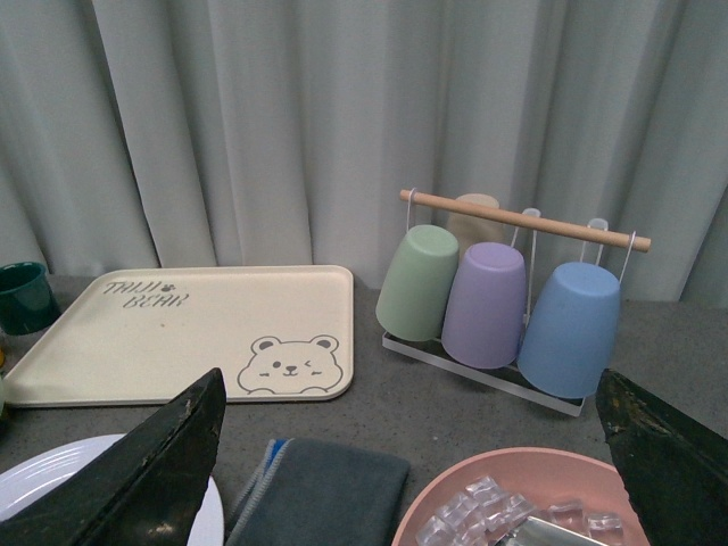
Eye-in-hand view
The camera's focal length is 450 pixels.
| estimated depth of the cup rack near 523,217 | 18.6 in |
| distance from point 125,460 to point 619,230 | 27.7 in |
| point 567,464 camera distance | 11.8 in |
